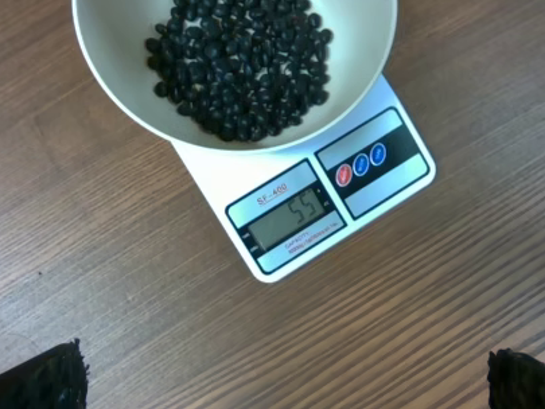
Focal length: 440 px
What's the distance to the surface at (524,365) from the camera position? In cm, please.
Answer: 8.4 centimeters
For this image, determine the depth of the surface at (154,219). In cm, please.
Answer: 32.2 centimeters
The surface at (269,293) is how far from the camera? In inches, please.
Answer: 12.5 inches
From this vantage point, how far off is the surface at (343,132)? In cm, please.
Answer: 30.5 centimeters
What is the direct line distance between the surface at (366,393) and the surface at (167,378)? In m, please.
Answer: 0.144 meters
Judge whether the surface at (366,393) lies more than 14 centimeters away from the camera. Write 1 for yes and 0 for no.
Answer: 1
